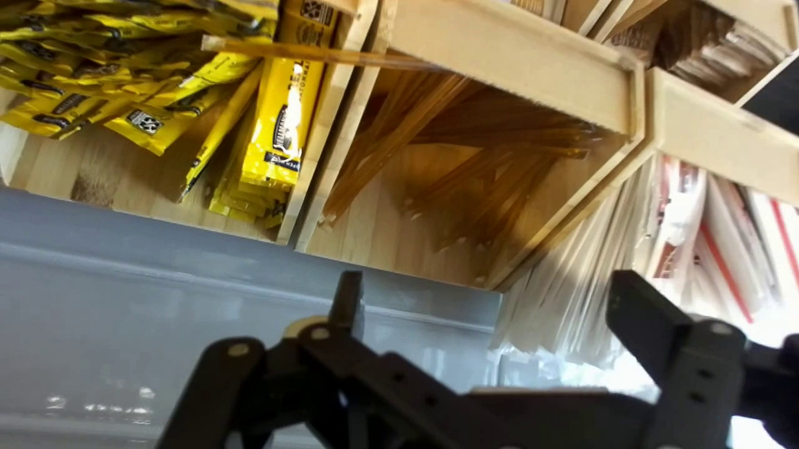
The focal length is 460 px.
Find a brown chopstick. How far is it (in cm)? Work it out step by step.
Location: (331, 55)
Edge pixels: (202, 43), (445, 68)
Size in pixels = sqrt((445 - 202)^2 + (68 - 43)^2) = 244 px
Actual size ≈ 10.9 cm
Distance from the camera = focal length * actual size / size in pixels = 460 * 10.9 / 244 = 20.5 cm
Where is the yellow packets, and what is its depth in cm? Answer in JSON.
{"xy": [156, 82], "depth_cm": 21.9}
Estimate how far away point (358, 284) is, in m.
0.145
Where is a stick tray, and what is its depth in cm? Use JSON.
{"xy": [512, 56], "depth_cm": 24.0}
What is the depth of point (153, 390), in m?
0.305
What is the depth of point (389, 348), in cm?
37.1
